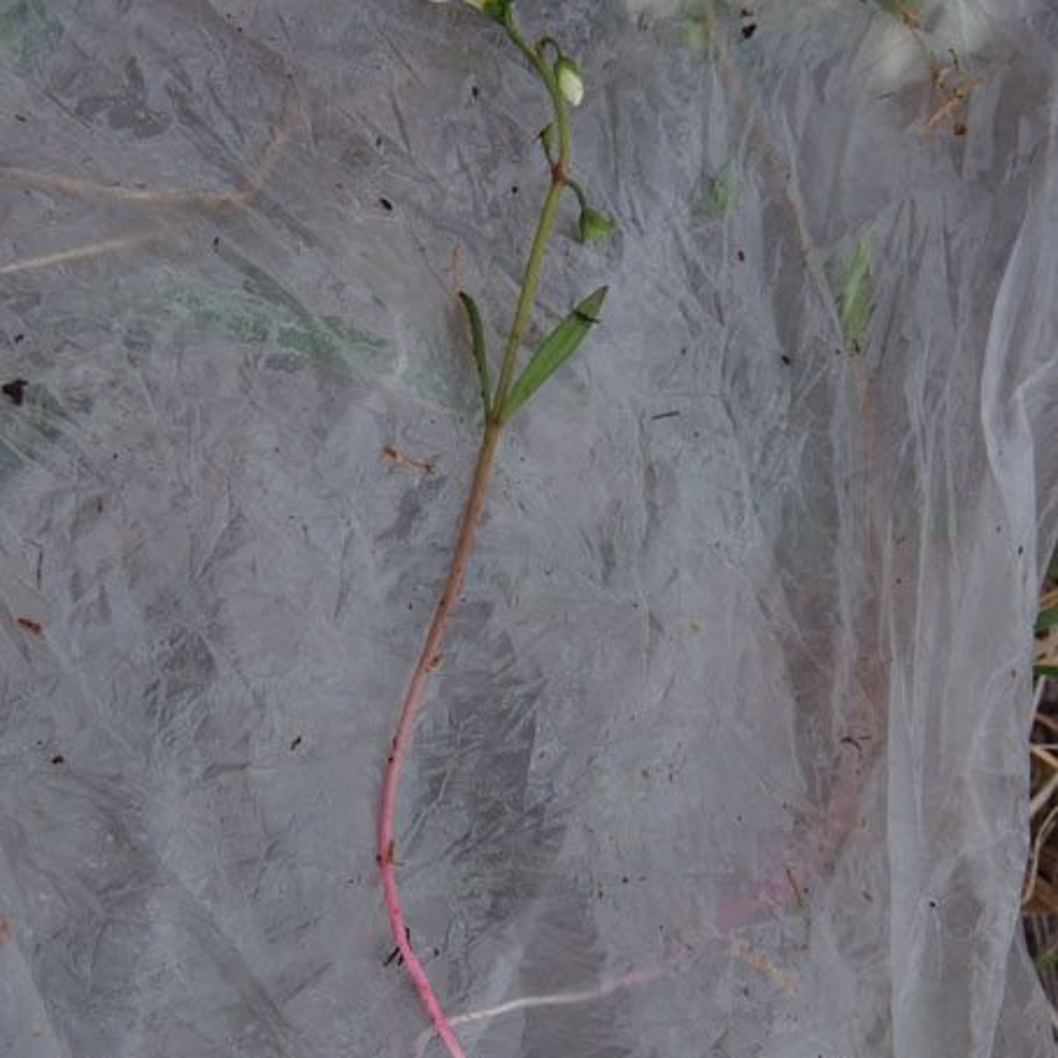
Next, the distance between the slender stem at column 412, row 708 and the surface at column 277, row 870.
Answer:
~2.2 cm
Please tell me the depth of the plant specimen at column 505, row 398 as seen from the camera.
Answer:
Roughly 25.1 cm.
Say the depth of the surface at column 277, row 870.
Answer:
The surface at column 277, row 870 sits about 25.2 cm away.
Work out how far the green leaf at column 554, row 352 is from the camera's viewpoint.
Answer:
The camera is 24.8 cm from the green leaf at column 554, row 352.
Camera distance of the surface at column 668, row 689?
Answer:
It's roughly 26.0 cm from the lens.
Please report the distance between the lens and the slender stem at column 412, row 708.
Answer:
The depth is 25.4 cm.
